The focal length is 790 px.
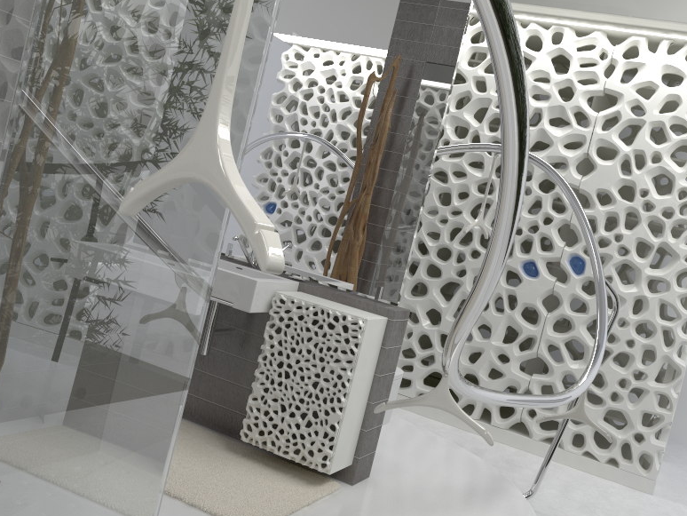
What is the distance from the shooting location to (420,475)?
13.5ft

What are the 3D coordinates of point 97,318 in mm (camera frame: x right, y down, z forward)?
(-583, 143, 1907)

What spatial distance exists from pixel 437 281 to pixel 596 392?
1426 millimetres

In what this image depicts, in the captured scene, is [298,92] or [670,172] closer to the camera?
[298,92]

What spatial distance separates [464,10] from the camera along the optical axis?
12.2 ft

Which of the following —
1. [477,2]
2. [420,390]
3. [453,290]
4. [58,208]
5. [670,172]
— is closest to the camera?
[477,2]

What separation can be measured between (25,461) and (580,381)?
2713 mm

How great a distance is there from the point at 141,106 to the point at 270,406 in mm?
2264

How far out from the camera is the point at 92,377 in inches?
76.6

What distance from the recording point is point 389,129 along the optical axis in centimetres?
385

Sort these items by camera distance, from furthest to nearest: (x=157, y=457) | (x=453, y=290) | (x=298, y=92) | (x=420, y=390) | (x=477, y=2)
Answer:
(x=453, y=290)
(x=420, y=390)
(x=298, y=92)
(x=157, y=457)
(x=477, y=2)

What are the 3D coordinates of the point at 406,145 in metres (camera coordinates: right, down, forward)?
(0.31, -0.55, 3.81)

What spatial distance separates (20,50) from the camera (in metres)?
1.57

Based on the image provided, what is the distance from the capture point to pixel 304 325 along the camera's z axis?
356cm

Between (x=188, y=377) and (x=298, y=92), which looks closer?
(x=188, y=377)

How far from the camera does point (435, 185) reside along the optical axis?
6.10 m

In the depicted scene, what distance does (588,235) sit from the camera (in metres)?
4.55

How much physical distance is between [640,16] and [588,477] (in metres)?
3.15

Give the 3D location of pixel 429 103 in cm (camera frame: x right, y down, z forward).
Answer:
(41, -75, 377)

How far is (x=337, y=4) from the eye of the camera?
4008mm

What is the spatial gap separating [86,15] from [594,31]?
479cm

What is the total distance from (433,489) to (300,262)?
4.32ft

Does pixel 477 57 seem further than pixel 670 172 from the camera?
Yes
